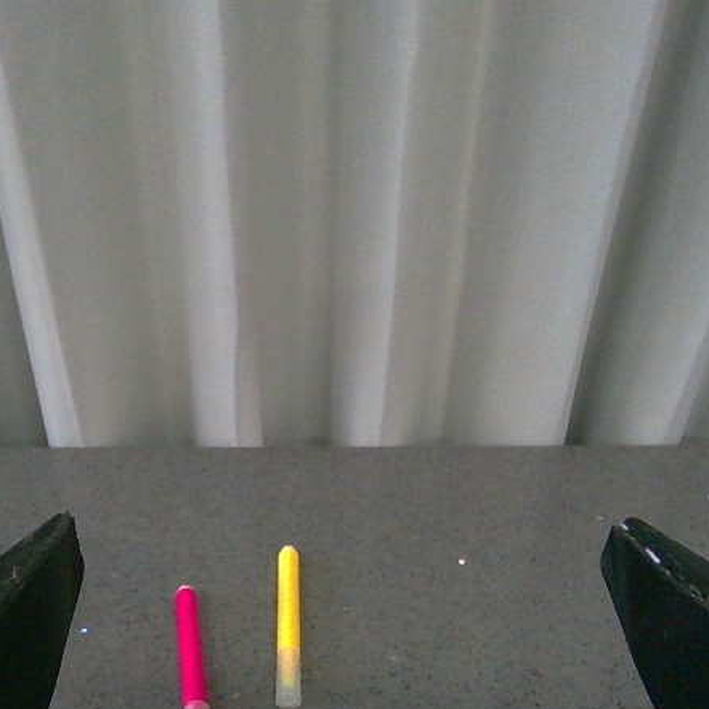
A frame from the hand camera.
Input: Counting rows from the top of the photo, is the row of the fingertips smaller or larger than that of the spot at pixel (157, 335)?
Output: larger
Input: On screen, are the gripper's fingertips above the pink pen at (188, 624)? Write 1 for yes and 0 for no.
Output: 1
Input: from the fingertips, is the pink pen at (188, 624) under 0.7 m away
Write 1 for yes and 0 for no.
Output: 1
